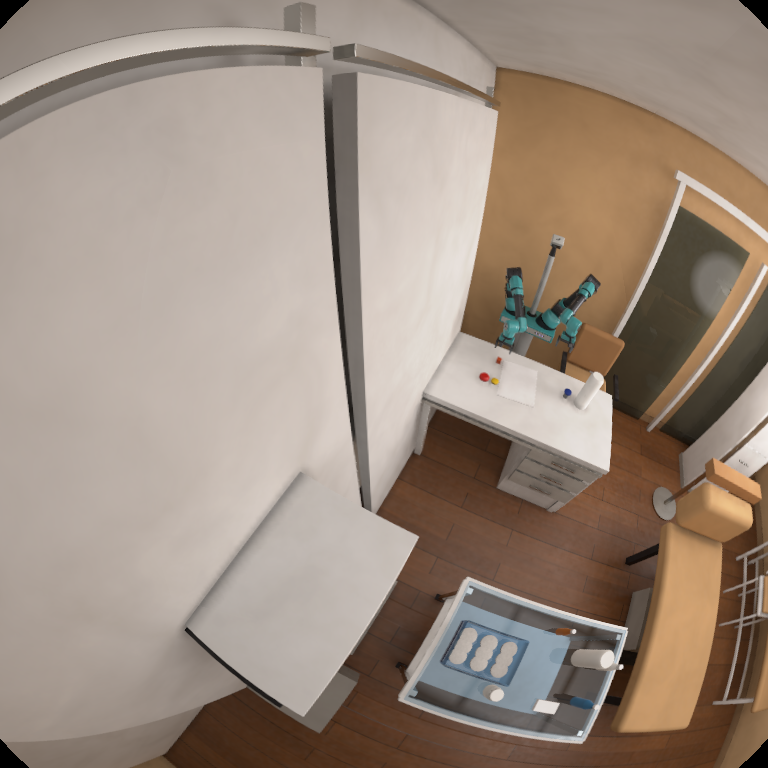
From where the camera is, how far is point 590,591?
1.658 metres

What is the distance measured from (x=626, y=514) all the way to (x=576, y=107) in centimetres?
330.2

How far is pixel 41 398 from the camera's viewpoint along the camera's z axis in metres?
0.189

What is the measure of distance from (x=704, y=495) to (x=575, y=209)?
2293 mm

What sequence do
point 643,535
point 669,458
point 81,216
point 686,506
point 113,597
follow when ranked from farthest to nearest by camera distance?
1. point 669,458
2. point 643,535
3. point 686,506
4. point 113,597
5. point 81,216

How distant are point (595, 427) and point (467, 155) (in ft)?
5.764

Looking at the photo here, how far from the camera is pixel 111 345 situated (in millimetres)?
262

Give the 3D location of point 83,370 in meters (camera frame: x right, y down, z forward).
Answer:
(-0.331, -0.015, 0.235)

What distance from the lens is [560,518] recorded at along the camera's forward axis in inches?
82.19

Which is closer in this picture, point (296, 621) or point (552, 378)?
point (296, 621)

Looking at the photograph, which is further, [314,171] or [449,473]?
[449,473]

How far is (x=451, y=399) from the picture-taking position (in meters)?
1.880

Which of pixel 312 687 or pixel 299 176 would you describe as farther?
pixel 312 687

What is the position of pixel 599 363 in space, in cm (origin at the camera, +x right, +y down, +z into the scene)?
(187.3, -17.8, 229.4)

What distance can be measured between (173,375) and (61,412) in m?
0.169

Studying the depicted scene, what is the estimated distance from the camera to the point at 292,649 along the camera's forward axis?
0.515m

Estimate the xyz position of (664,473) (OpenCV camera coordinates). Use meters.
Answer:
(2.897, 0.924, 2.249)

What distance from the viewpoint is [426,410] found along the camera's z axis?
80.74 inches

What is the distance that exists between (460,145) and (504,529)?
2.368 metres

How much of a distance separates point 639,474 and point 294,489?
10.392 ft

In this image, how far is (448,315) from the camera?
5.797ft

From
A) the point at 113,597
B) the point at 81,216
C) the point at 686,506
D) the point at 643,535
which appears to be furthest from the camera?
the point at 643,535

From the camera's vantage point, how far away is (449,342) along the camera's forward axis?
6.953ft
